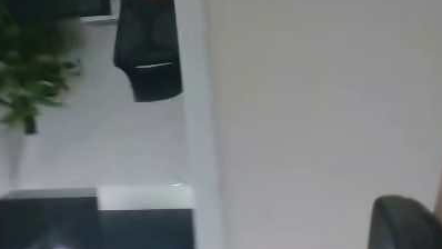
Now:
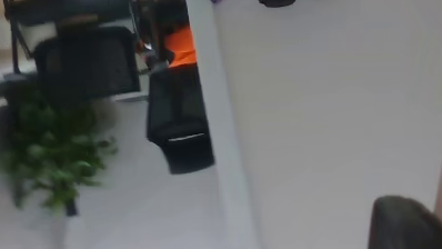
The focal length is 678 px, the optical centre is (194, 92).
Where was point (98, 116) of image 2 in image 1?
[65, 36]
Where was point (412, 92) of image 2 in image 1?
[391, 36]
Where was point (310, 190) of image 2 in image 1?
[278, 128]
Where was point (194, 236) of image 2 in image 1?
[155, 163]
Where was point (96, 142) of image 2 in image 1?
[61, 63]
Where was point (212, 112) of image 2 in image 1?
[185, 42]
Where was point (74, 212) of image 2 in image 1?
[34, 131]
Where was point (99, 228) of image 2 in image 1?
[59, 149]
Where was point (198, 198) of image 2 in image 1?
[161, 126]
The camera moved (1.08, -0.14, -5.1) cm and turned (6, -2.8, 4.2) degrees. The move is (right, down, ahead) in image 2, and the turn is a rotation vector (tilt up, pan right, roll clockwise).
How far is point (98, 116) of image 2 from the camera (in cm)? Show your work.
Match in image 1: (65, 36)
Lens distortion: small
Corrected for the turn = (65, 36) rotated by (-6, 2.8, -4.2) degrees = (98, 116)
Disparity in x = 98 - 98 = 0 px, too small to triangulate
Depth ≈ 450.3 cm
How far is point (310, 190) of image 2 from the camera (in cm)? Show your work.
Match in image 1: (278, 128)
Lens distortion: small
Corrected for the turn = (278, 128) rotated by (-6, 2.8, -4.2) degrees = (318, 193)
Disparity in x = 318 - 310 = 8 px, too small to triangulate
Depth ≈ 154.9 cm
